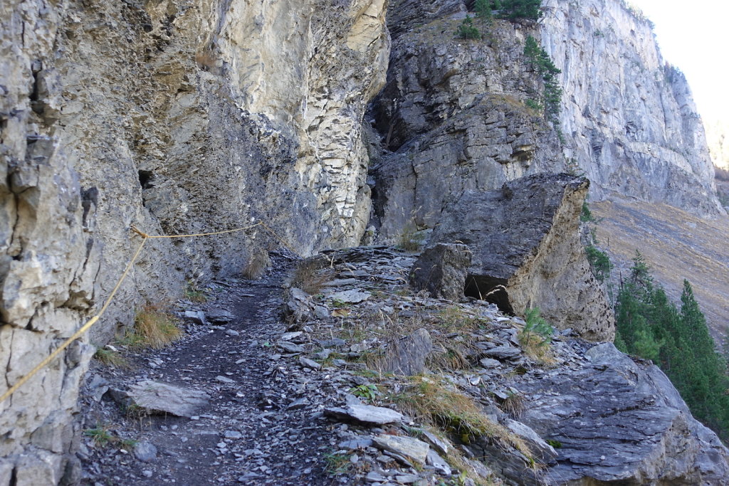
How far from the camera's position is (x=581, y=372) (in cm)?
654

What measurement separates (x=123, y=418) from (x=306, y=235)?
9.59 m

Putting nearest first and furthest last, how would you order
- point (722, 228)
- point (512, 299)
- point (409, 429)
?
point (409, 429)
point (512, 299)
point (722, 228)

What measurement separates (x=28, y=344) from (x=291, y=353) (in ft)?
10.9

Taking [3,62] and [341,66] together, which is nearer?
[3,62]

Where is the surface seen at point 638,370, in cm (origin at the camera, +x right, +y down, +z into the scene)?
(325, 151, 691)

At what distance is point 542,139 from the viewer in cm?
2275

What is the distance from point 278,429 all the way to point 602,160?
7481cm

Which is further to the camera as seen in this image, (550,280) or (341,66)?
(341,66)

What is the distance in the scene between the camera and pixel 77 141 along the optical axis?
6.39 meters

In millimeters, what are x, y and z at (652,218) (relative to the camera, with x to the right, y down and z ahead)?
(32458, -2808, 65750)

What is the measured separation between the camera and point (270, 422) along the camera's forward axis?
15.8 feet

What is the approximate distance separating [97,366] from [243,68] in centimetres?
729

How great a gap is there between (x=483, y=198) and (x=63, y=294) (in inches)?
317

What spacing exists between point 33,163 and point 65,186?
259mm

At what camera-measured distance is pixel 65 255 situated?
340cm

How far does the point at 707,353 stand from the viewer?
25.5 meters

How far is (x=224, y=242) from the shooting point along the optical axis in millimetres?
10031

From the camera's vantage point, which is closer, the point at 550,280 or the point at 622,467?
the point at 622,467

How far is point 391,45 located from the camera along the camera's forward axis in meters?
26.1

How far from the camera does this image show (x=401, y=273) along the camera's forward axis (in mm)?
9695

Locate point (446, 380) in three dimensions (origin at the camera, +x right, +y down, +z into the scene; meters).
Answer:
(0.80, 1.35, 5.71)

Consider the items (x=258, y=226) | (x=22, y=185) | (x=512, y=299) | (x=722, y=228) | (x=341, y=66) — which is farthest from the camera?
(x=722, y=228)
